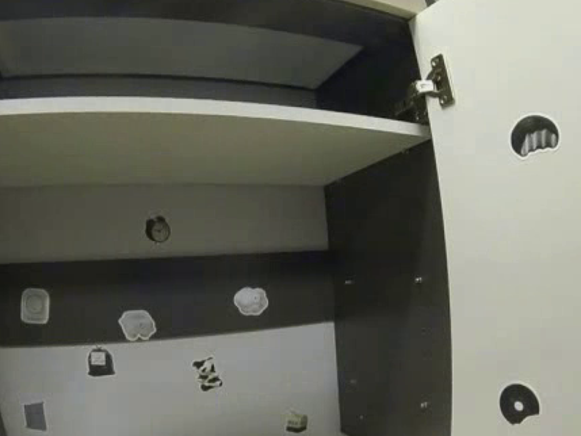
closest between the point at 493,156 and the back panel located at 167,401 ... point at 493,156
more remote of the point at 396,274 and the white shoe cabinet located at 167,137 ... point at 396,274
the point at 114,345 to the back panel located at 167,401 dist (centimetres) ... 11.4
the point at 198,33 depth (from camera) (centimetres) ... 45.5
